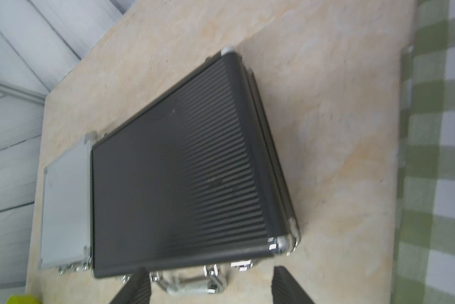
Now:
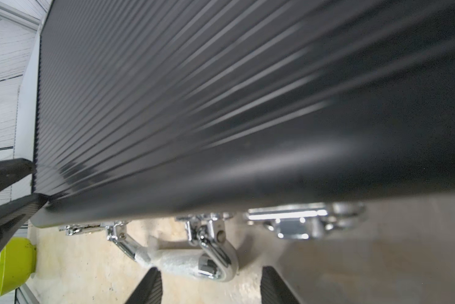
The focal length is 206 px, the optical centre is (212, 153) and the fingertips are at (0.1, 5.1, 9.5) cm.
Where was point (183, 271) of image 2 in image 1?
[199, 292]
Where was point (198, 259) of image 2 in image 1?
[207, 284]
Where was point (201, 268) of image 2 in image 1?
[209, 288]
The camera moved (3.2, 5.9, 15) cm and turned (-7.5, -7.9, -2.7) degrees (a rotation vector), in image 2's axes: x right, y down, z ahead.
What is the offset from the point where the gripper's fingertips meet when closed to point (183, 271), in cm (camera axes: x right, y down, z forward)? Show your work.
Same point in image 1: (199, 292)
Lens distortion: small
Corrected for the turn = (199, 292) rotated by (7.5, 7.9, 2.7) degrees = (222, 256)
Shift in x = 222 − 183 = 39 px
Pixels from centre = 222 − 212 = 10 px
Depth = (focal length × move right − pixels from centre × move ahead) / shift = (206 × 3.2 − 10 × 15) / 39 = (659.2 − 150) / 39 = 509.2 / 39 = 13.1 cm
Right of the camera ≈ -1.8 cm
Down from the camera ≈ 7.0 cm
Offset = (right, down, depth) − fingertips = (-1.8, 7.0, 13.1) − (0.1, 5.1, 9.5) = (-1.9, 1.9, 3.6) cm
Would the fingertips close on that exact spot? no
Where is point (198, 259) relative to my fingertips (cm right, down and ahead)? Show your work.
Same point in image 1: (207, 284)
Lens distortion: small
Corrected for the turn = (207, 284) rotated by (7.5, 7.9, 2.7) degrees = (230, 250)
Shift in x = 230 − 198 = 32 px
Pixels from centre = 230 − 212 = 18 px
Depth = (focal length × move right − pixels from centre × move ahead) / shift = (206 × 3.2 − 18 × 15) / 32 = (659.2 − 270) / 32 = 389.2 / 32 = 12.2 cm
Right of the camera ≈ -0.8 cm
Down from the camera ≈ 5.8 cm
Offset = (right, down, depth) − fingertips = (-0.8, 5.8, 12.2) − (0.1, 5.1, 9.5) = (-0.9, 0.7, 2.7) cm
Would the fingertips close on that exact spot? no
